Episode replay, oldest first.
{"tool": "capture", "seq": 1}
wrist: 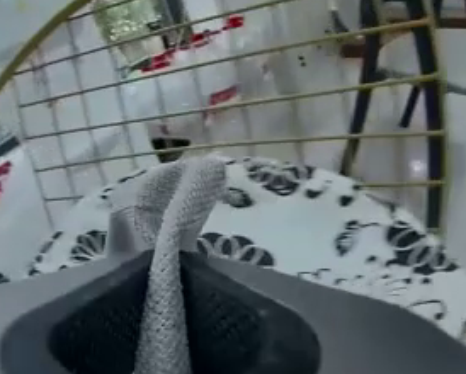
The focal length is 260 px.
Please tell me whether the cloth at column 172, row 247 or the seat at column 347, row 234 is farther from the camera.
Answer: The seat
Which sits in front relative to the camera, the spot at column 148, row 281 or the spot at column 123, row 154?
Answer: The spot at column 148, row 281
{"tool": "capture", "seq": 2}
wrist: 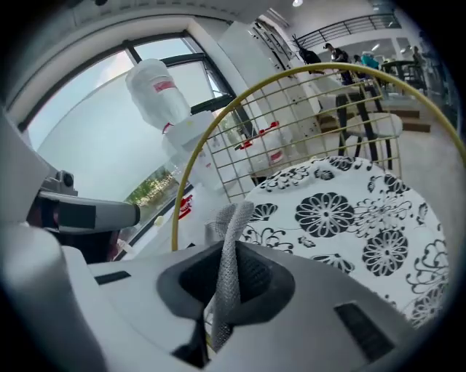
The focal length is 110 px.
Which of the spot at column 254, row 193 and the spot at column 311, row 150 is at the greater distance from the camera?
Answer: The spot at column 311, row 150
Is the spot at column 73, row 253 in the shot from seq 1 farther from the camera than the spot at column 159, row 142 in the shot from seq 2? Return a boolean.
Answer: False
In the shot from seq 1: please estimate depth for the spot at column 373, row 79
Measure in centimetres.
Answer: 59.5 cm
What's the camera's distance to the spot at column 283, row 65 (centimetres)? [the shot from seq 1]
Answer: 132.9 cm
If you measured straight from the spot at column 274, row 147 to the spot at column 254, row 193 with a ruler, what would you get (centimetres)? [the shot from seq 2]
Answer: 104.4 cm
